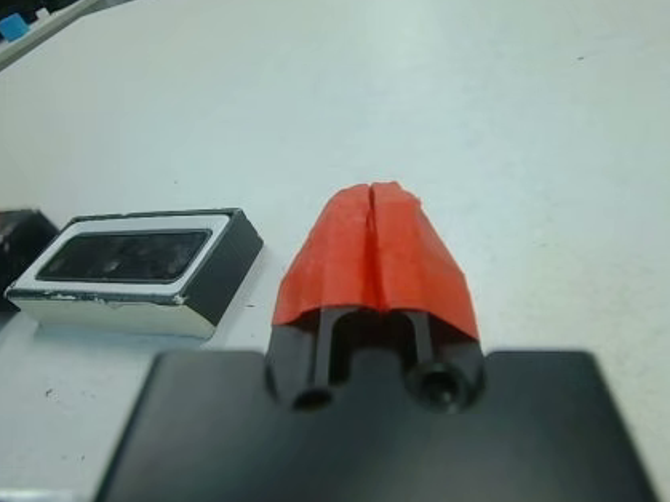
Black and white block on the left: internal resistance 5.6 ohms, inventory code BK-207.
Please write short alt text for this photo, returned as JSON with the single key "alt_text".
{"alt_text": "A robot gripper with red-covered fingertips above a pale surface, with a black and white block to its left."}
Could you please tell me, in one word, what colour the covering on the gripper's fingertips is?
Red
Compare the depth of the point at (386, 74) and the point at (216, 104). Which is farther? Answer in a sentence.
I think the point at (216, 104).
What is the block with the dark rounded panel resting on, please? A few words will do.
A pale, whitish surface
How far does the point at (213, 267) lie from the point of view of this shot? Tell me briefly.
17.9 cm from the camera.
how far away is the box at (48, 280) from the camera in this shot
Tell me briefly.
Close to 20.8 cm.
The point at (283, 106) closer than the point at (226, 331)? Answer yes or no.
No
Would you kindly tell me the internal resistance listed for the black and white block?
The listed internal resistance is 5.6 ohms.
